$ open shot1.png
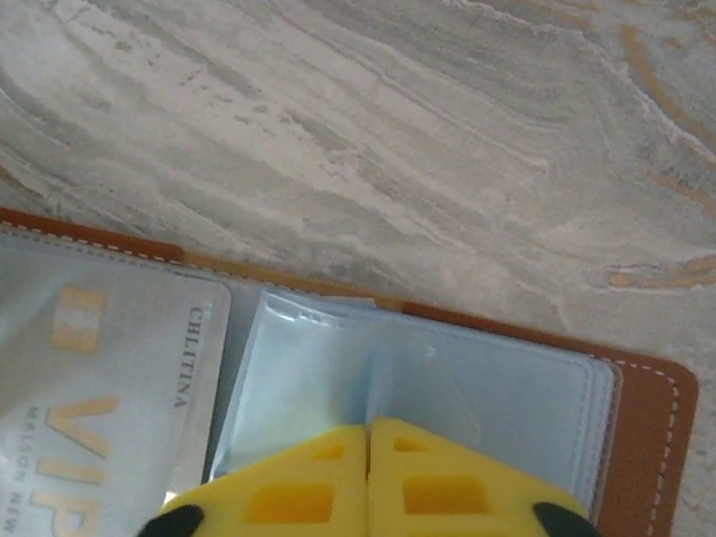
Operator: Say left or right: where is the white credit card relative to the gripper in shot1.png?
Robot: Left.
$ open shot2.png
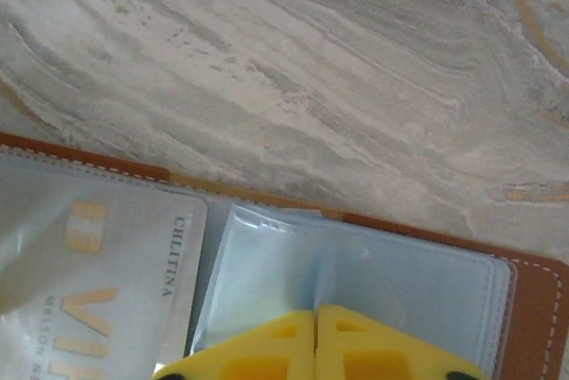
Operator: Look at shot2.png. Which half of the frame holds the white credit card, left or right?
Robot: Left.
